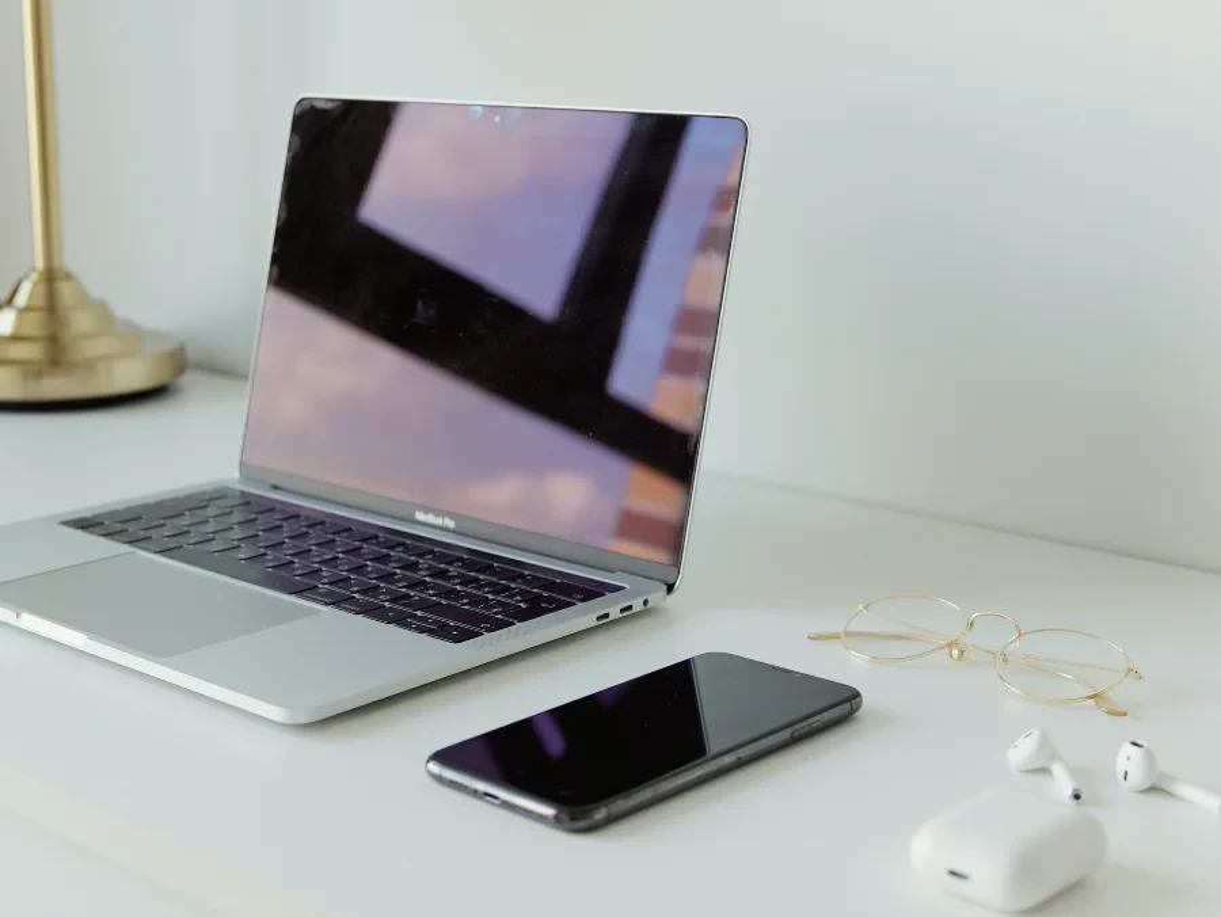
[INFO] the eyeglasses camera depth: 36.2 inches
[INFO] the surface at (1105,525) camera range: 42.4 inches
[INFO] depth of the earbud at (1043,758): 32.0 inches
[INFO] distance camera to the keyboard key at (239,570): 38.5 inches
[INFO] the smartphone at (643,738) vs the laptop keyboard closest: The smartphone
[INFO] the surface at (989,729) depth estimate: 33.6 inches
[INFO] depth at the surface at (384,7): 51.0 inches
